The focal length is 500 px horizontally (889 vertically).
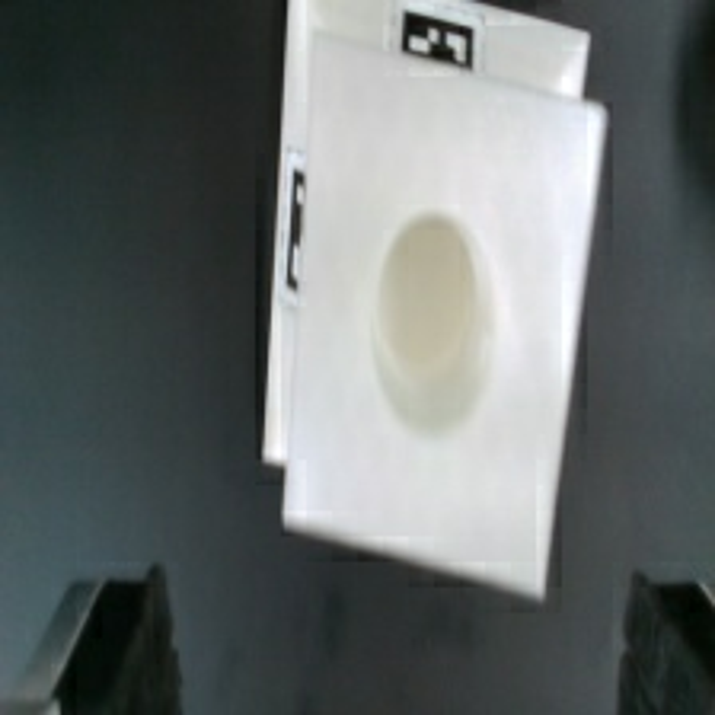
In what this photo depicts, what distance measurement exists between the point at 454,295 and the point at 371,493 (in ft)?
0.095

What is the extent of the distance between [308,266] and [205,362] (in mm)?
82

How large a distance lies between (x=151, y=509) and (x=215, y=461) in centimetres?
2.5

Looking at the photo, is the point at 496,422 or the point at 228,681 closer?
the point at 496,422

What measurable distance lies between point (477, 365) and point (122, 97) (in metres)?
0.123

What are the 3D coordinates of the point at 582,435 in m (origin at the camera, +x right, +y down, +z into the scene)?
(0.073, 0.016, 0.168)

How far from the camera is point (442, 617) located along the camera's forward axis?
17.8cm

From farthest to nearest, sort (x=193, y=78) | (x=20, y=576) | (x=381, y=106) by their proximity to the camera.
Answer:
(x=20, y=576) → (x=193, y=78) → (x=381, y=106)

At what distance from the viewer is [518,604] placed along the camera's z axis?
0.579ft

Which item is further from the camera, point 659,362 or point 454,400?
point 659,362

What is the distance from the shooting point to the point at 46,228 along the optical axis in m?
0.166

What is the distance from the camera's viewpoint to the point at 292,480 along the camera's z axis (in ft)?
0.345

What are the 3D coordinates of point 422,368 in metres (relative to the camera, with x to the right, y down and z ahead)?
(0.013, 0.002, 0.106)

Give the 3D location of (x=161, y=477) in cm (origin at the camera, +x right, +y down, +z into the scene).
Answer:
(-7.0, 2.4, 17.5)

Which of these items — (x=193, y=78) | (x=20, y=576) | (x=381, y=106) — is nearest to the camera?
(x=381, y=106)

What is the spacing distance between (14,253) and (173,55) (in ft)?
0.218

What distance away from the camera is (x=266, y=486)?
0.571 ft

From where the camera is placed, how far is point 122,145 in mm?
162

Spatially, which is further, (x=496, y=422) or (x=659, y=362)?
(x=659, y=362)

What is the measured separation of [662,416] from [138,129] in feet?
0.583

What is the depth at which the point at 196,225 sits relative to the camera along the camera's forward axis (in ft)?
0.538

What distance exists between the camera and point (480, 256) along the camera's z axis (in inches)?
3.91

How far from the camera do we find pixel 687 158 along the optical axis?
0.514ft
